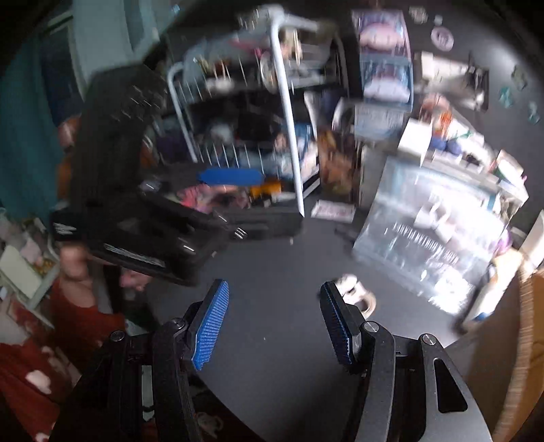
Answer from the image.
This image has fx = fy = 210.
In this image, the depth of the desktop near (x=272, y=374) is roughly 20.9 centimeters.
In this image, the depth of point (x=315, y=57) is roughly 30.7 centimeters.
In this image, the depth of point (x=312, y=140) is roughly 37.5 centimeters.
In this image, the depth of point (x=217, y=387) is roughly 20.2 centimeters.
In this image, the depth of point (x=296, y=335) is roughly 24.4 centimeters.
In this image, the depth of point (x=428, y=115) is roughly 23.4 centimeters.
